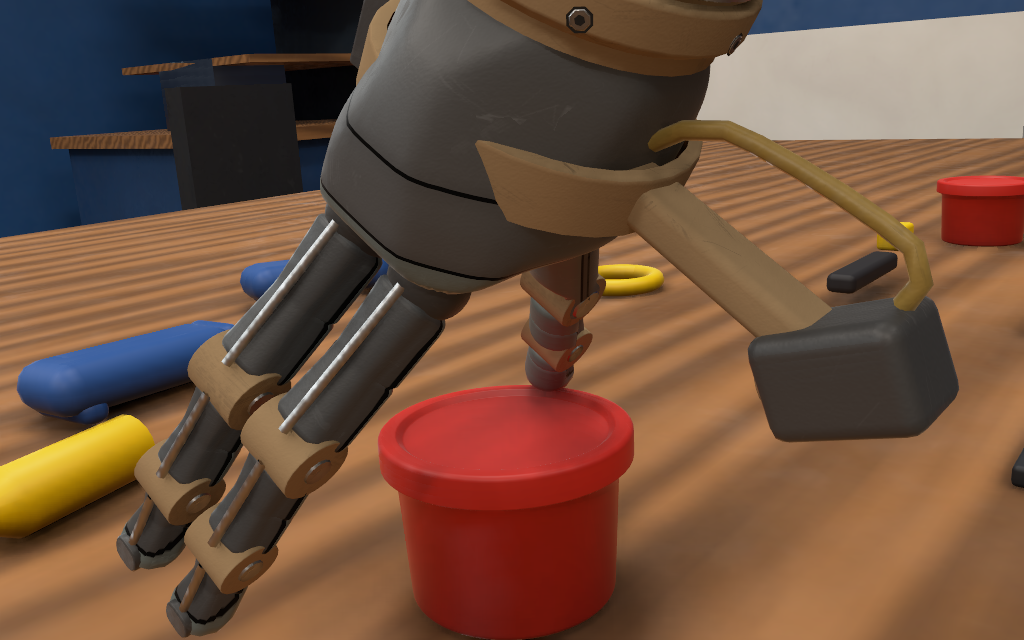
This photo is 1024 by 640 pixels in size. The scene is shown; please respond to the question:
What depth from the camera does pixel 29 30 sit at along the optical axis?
4.074 m

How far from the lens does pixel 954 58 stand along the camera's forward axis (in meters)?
2.041

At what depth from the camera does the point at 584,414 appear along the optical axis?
26.3 cm

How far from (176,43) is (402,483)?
4.957 metres

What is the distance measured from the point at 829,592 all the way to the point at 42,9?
4.715m

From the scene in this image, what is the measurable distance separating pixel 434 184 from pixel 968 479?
0.846ft

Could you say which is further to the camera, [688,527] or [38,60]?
[38,60]

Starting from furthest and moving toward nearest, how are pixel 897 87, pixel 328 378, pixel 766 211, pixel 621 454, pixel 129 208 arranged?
pixel 129 208 > pixel 897 87 > pixel 766 211 > pixel 621 454 > pixel 328 378

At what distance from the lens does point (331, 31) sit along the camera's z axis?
14.114 ft

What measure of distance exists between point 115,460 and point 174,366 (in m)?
0.122

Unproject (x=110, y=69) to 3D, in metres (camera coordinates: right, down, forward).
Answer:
(-1.977, -1.234, 4.384)

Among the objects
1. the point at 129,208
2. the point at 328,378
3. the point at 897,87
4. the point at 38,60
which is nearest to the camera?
the point at 328,378

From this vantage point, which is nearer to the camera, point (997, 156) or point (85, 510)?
point (85, 510)

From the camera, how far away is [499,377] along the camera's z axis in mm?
457

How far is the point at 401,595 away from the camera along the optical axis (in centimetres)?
26.3

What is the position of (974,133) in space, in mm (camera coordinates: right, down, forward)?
(1065, -429, 2050)

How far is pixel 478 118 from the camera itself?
0.140m

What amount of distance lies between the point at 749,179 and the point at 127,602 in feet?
3.778

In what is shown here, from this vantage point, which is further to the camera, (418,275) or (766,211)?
(766,211)

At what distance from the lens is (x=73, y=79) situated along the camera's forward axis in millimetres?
4252

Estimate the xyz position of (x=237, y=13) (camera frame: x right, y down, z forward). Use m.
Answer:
(-1.509, -1.685, 4.895)

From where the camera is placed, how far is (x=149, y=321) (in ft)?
2.035

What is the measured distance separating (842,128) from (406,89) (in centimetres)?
229.8
